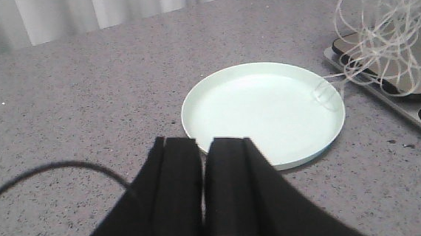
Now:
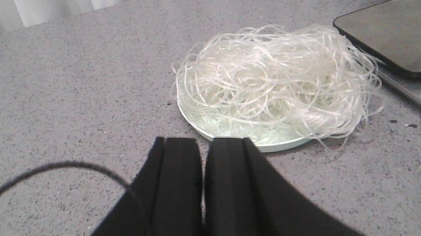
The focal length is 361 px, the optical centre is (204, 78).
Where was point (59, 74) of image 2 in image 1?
[66, 93]
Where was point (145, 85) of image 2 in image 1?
[150, 104]
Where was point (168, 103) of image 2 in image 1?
[173, 122]
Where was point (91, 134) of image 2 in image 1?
[97, 152]
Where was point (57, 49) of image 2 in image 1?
[64, 67]
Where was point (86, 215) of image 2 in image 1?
hidden
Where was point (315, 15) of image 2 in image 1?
[315, 35]
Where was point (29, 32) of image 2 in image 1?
[36, 51]
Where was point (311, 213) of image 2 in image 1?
on the gripper
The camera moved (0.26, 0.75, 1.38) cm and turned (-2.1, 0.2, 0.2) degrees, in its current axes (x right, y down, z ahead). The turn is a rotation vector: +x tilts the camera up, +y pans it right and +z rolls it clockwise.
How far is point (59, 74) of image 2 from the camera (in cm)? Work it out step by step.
In image 1: (66, 93)
Lens distortion: small
Corrected for the turn = (66, 93) rotated by (2.1, -0.2, -0.2) degrees = (65, 80)
Parallax in x = 65 − 59 = 6 px, too small to triangulate
Depth ≈ 51.4 cm
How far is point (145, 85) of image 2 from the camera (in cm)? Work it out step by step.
In image 1: (150, 104)
Lens distortion: small
Corrected for the turn = (150, 104) rotated by (2.1, -0.2, -0.2) degrees = (149, 91)
Parallax in y = 91 − 85 = 6 px, too small to triangulate
Depth ≈ 46.7 cm
